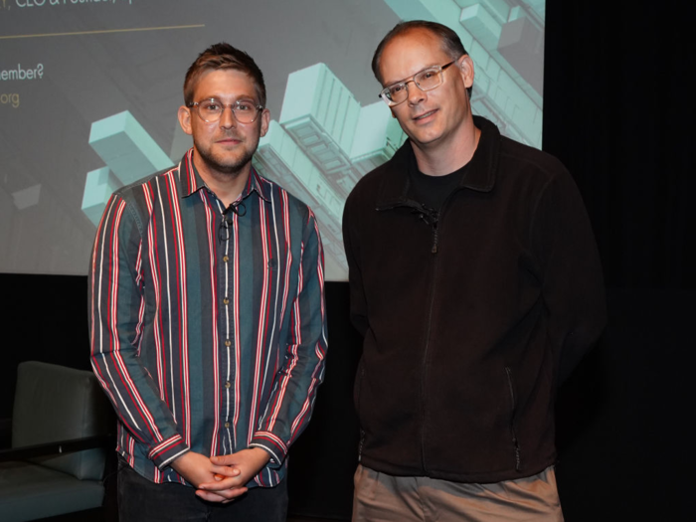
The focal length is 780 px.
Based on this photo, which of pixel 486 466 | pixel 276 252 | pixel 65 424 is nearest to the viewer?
pixel 486 466

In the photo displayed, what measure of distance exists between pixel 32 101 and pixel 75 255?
98 centimetres

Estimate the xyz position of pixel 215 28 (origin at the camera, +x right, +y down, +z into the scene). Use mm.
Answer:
(-744, -1304, 4371)

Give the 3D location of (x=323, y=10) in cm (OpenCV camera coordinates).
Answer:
(-13, -134, 418)

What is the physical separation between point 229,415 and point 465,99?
984 mm

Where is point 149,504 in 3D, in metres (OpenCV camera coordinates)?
(-0.48, 0.59, 1.89)

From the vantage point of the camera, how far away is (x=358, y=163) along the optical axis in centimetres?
413

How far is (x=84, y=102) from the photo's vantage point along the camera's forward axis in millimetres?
4637

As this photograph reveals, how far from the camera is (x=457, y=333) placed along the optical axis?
177 cm

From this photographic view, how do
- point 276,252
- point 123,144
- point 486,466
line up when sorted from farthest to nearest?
point 123,144 → point 276,252 → point 486,466

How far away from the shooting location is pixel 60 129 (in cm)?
470

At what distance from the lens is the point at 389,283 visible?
74.9 inches

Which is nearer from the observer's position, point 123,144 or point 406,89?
point 406,89

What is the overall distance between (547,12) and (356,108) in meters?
1.06

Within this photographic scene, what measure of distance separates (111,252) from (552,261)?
1065 mm

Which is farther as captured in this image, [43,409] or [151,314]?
[43,409]

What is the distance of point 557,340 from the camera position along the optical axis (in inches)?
74.4

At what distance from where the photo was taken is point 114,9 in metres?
4.58

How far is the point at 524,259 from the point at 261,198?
0.73 meters

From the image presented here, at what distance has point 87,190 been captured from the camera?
4.64 m

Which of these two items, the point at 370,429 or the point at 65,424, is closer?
the point at 370,429

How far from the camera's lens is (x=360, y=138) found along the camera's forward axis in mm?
4109

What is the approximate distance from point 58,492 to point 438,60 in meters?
2.39
